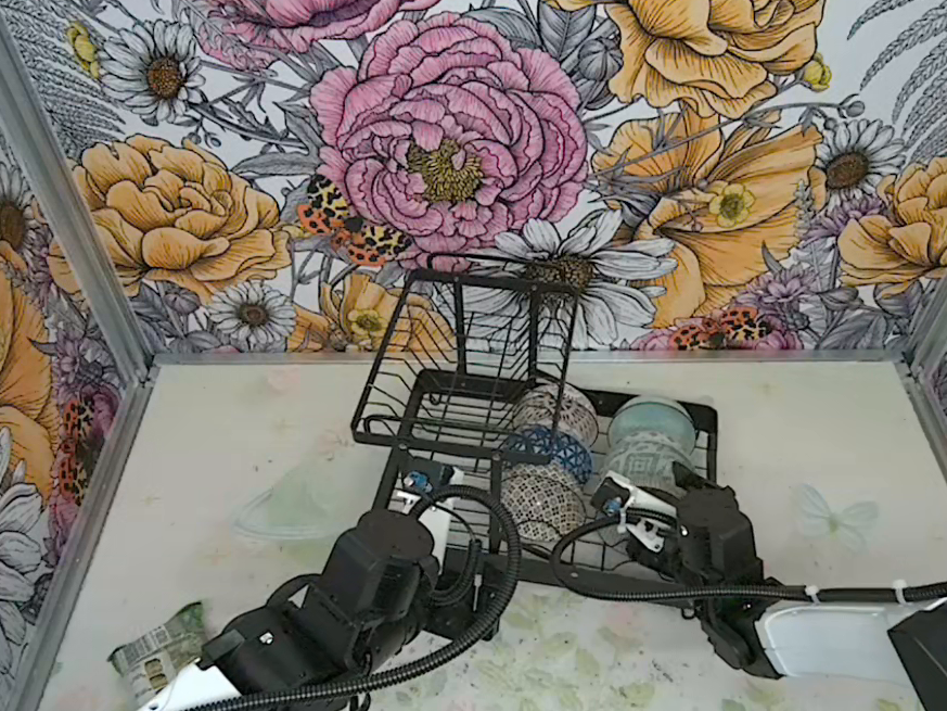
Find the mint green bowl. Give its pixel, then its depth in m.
(651, 417), 1.070 m
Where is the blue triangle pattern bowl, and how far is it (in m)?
(568, 455), 1.071 m
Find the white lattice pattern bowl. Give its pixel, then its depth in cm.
(565, 410), 111.8 cm
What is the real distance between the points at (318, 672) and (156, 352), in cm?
89.0
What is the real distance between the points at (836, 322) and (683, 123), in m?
0.434
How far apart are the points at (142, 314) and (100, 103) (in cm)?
32.8
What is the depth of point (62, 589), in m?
1.045
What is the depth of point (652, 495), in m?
0.855
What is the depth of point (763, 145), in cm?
101.7
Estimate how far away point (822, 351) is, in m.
1.294
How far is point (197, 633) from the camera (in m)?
0.925
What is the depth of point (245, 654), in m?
0.538
